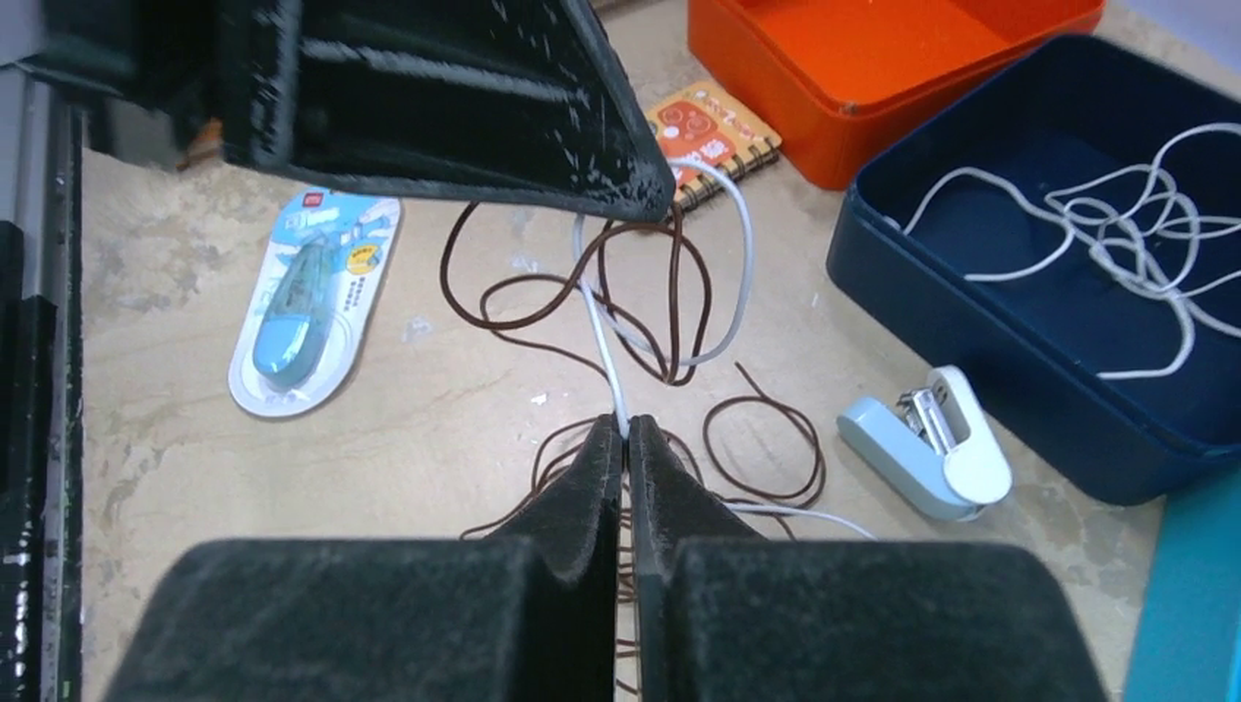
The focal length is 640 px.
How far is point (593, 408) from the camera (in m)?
0.31
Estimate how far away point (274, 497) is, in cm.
30.3
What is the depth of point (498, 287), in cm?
35.4
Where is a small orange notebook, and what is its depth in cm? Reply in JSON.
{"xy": [709, 130], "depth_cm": 38.7}
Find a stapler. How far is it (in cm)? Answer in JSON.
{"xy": [932, 452], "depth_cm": 26.2}
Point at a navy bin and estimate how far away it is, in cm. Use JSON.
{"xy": [1074, 116], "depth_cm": 36.3}
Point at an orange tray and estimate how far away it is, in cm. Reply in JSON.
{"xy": [846, 69], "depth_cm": 41.8}
